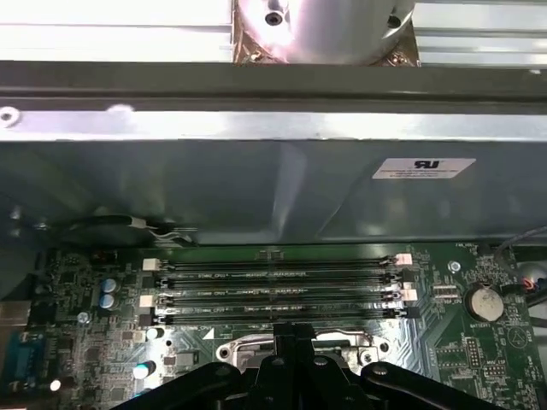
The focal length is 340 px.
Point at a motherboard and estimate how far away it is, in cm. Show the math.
Pixel: (124, 320)
Endpoints: (27, 326), (530, 326)
Apparent span = 530 − 27 = 503 px
Actual span ≈ 29.9 cm
Distance from the camera = focal length × actual span ÷ apparent span = 340 × 29.9 ÷ 503 = 20.2 cm
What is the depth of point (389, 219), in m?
0.173
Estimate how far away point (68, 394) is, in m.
0.187
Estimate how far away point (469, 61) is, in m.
0.297
